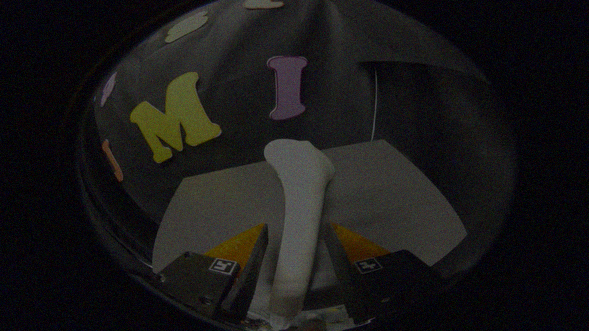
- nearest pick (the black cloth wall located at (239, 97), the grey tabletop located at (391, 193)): The grey tabletop
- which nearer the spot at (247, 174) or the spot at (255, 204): The spot at (255, 204)
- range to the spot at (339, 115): 59.0 cm
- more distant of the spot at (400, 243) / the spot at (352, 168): The spot at (352, 168)
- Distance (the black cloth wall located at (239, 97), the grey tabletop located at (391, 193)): 53.2 cm
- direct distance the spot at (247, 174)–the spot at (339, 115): 49.9 cm
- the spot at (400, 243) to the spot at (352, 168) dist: 17.0 cm
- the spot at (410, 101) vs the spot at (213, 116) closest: The spot at (410, 101)
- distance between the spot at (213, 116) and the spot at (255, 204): 41.7 cm
